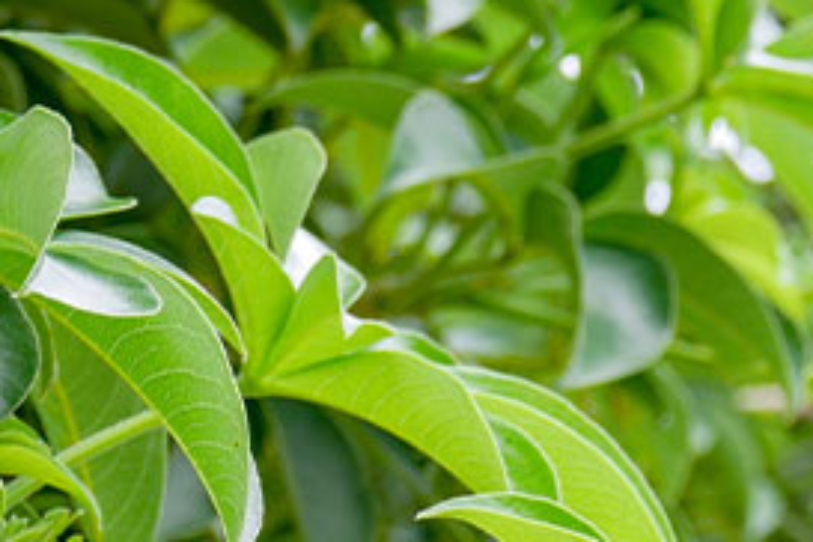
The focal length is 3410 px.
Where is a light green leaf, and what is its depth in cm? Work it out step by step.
Position in the image: (159, 117)
Edge pixels: (7, 34), (260, 212)
Size in the image = √((260 - 7)² + (212 - 34)²) = 309 px
Physical size ≈ 7.9 cm
Distance from the camera = focal length · physical size / size in the image = 3410 · 7.9 / 309 = 87.2 cm
